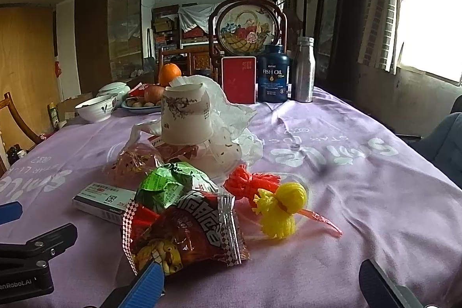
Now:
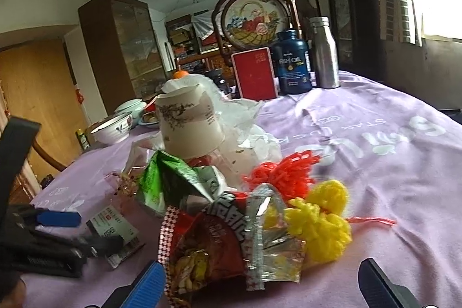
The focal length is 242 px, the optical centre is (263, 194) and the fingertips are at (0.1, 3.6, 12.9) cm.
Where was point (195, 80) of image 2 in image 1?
[200, 80]
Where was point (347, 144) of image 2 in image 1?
[313, 152]
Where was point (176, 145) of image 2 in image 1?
[174, 132]
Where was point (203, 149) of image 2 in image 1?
[196, 139]
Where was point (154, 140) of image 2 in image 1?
[153, 125]
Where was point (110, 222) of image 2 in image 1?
[106, 192]
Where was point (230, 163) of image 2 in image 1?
[217, 154]
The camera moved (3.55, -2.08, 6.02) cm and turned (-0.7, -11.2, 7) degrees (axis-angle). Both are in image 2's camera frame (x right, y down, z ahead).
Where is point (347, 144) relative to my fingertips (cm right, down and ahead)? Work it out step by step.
Match in image 1: (313, 152)
Lens distortion: too large to triangulate
Depth ≈ 31.6 cm
Right of the camera ≈ 11.6 cm
Down from the camera ≈ -6.9 cm
Offset = (right, down, depth) − fingertips = (11.6, -6.9, 31.6) − (0.1, 3.6, 12.9) = (11.5, -10.5, 18.7) cm
Between the fingers? no
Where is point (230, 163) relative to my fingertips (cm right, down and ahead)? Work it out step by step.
Match in image 1: (217, 154)
Lens distortion: small
With the camera's turn undone = (217, 154) rotated by (0.7, 11.2, -7) degrees = (260, 155)
Shift in x = 260 − 230 = 30 px
Pixels from centre = 260 − 263 = -3 px
Depth = (focal length × move right − pixels from centre × move ahead) / shift = (242 × 3.55 − (-3) × 6.02) / 30 = (859.1 − (-18.06)) / 30 = 877.16 / 30 = 29.2 cm
Right of the camera = (x − centre x) × depth / focal length = (230 − 263) × 29.2 / 242 = -4.0 cm
Down from the camera = (y − centre y) × depth / focal length = (163 − 194) × 29.2 / 242 = -3.7 cm
Offset = (right, down, depth) − fingertips = (-4.0, -3.7, 29.2) − (0.1, 3.6, 12.9) = (-4.1, -7.3, 16.3) cm
Between the fingers? no
